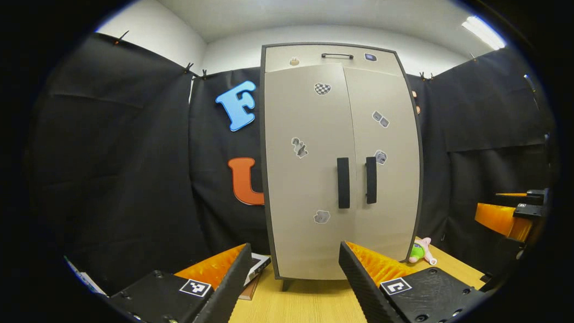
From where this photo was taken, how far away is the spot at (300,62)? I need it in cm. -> ~52.9 centimetres
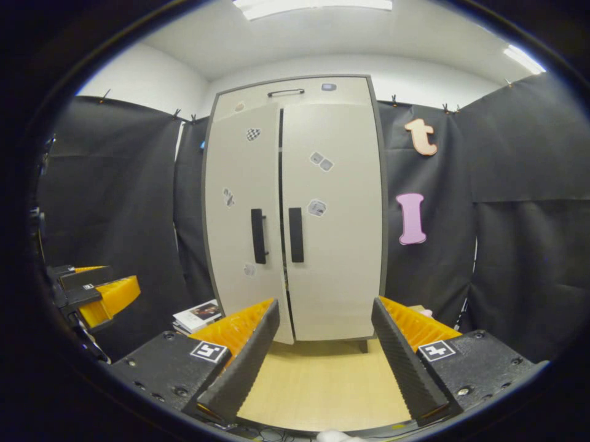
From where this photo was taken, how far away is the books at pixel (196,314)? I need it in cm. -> ~63.8 centimetres
